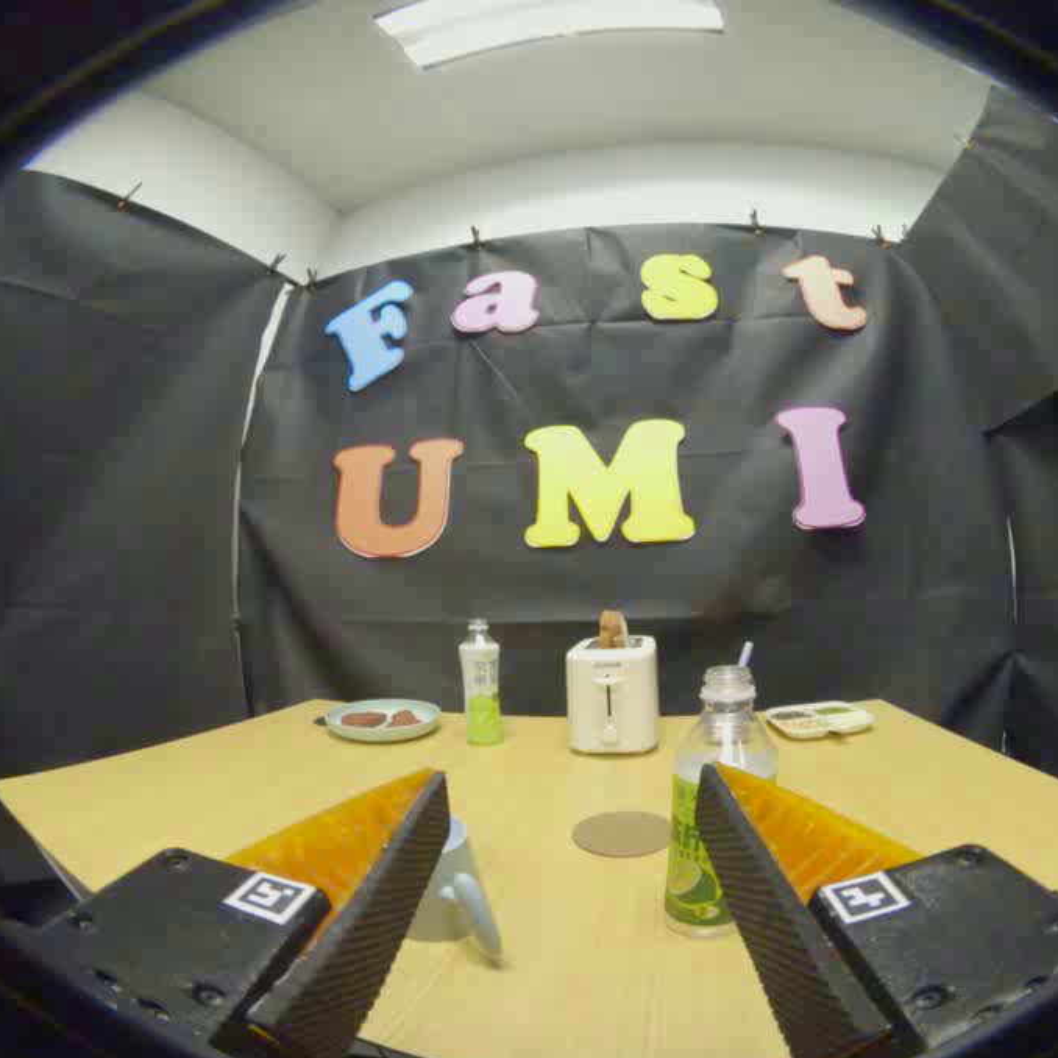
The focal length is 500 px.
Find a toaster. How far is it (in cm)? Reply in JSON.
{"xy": [614, 695], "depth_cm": 64.6}
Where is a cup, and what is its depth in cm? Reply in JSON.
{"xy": [457, 899], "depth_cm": 20.6}
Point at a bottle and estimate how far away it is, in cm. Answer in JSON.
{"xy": [695, 873], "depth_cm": 23.2}
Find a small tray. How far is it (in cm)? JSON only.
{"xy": [818, 720], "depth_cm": 66.6}
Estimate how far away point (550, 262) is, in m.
1.07
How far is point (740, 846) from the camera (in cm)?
9.8
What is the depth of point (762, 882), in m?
0.08
